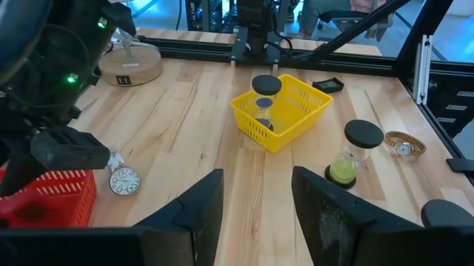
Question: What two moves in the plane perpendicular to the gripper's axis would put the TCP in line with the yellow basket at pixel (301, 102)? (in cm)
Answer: right 11.1 centimeters and down 4.3 centimeters

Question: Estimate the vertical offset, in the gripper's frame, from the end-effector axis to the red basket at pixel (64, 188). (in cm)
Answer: down 12.2 centimeters

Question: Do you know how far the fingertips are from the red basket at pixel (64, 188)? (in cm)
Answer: about 33.0 centimeters

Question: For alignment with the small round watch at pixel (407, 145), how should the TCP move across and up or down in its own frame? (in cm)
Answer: right 27.6 centimeters and down 9.8 centimeters

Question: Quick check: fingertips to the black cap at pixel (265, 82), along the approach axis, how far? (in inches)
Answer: about 11.0 inches

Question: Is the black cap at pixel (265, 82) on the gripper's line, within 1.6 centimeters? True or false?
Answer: false

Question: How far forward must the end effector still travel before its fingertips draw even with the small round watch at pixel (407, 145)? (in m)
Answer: about 0.278 meters

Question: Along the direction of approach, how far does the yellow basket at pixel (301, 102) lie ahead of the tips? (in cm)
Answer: about 36.4 centimeters

